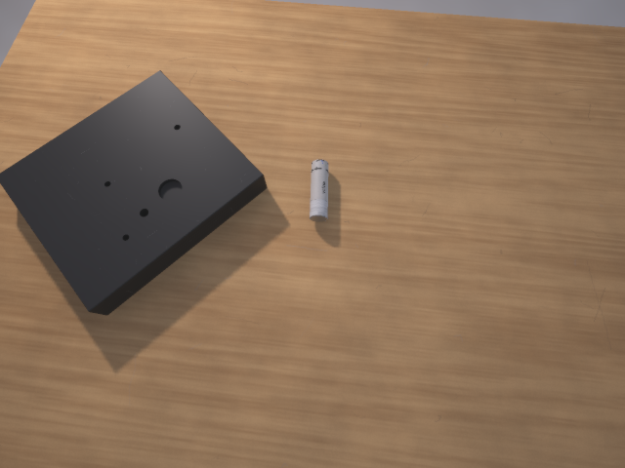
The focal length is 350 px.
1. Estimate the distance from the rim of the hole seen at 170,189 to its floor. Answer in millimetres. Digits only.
4
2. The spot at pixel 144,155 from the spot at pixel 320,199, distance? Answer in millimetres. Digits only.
145
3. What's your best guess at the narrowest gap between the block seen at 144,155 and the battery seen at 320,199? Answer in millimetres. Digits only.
37
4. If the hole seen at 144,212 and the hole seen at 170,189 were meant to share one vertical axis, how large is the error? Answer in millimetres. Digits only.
26
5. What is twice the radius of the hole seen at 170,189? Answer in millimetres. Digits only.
18
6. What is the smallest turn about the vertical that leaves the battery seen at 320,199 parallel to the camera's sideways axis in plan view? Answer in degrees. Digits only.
88
